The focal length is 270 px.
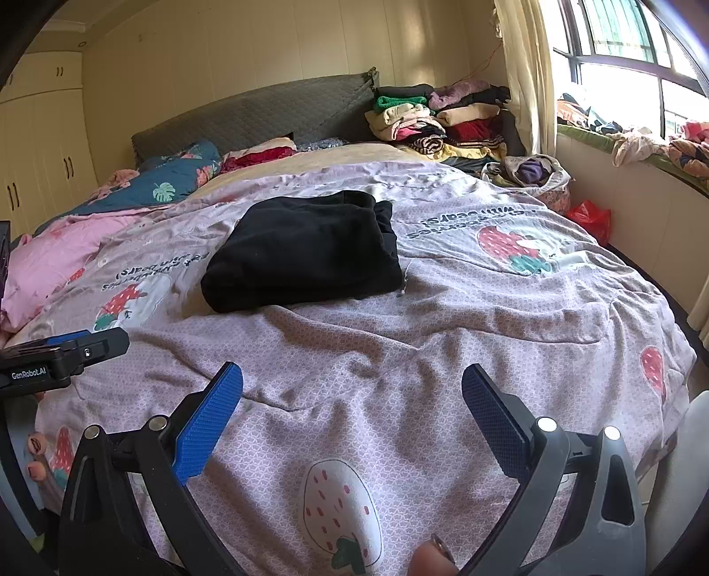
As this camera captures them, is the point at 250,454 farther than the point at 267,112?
No

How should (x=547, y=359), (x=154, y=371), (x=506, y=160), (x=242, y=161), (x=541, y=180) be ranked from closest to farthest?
(x=547, y=359) → (x=154, y=371) → (x=541, y=180) → (x=506, y=160) → (x=242, y=161)

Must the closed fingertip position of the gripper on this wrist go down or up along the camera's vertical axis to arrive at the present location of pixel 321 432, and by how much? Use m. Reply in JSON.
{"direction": "down", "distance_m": 0.046}

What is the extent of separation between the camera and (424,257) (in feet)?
0.94

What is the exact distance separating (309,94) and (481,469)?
2.27 metres

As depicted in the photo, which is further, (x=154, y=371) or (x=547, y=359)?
(x=154, y=371)

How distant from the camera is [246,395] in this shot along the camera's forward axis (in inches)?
6.73

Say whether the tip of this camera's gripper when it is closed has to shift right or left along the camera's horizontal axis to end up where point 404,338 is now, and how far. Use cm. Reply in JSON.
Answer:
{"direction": "right", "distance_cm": 3.6}

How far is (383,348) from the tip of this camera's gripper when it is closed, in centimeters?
5.9

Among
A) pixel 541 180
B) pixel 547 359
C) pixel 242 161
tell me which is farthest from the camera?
pixel 242 161

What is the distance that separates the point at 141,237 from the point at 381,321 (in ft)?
2.32

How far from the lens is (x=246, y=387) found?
177mm

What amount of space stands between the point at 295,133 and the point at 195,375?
80.68 inches

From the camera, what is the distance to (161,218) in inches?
24.27

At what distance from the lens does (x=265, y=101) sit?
1648 mm

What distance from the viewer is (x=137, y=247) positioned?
489mm

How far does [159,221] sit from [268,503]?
76.5 cm

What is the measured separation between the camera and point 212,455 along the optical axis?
0.13 meters

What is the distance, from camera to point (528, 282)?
0.24 m

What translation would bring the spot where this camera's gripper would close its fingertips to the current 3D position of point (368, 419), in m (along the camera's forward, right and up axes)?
(0.022, 0.008, -0.042)

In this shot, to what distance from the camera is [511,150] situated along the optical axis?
1.40 m

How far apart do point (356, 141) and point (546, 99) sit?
1419mm

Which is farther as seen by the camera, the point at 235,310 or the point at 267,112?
the point at 267,112

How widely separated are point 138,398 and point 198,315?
0.11 meters

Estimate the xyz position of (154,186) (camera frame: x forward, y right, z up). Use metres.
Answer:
(0.872, -0.848, 0.446)

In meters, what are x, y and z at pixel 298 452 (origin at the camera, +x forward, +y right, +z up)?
(0.133, -0.031, -0.092)

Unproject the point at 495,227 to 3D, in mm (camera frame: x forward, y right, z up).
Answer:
(345, 205, 90)
